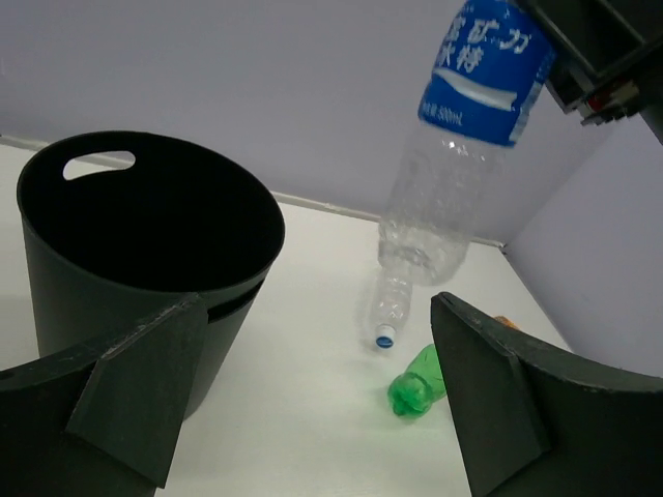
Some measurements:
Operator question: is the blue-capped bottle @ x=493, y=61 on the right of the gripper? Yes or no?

yes

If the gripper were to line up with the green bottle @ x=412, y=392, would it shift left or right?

right

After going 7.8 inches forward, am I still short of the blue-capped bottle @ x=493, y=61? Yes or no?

no

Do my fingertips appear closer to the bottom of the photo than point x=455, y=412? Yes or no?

no

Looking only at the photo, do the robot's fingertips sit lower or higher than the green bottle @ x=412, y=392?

higher

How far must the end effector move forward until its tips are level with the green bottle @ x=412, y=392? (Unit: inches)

4.4

